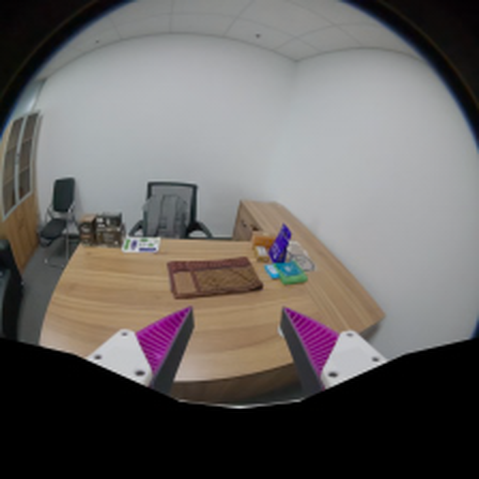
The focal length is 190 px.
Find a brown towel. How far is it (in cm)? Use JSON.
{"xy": [214, 276], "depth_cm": 75.5}
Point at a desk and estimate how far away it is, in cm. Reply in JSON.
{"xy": [107, 300], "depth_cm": 51.7}
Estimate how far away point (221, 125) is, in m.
1.659
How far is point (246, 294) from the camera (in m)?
0.734
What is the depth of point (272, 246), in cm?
101.8
